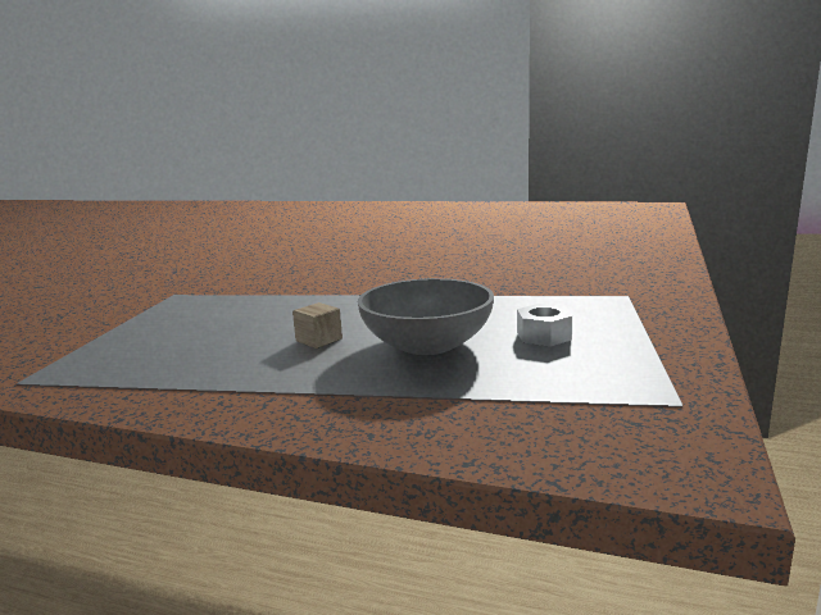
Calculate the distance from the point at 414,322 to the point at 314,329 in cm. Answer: 9.7
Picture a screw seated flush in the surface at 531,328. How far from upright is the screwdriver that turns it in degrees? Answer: 90
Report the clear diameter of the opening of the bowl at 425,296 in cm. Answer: 9.7
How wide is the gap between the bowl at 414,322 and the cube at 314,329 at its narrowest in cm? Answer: 2.1
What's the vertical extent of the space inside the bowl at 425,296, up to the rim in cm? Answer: 3.7
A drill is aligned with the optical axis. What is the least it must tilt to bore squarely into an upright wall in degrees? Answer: 18
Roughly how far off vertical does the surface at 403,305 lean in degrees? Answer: 34
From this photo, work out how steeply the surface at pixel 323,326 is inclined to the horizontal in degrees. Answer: 90
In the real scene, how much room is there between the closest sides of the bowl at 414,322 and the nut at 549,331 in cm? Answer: 2.4
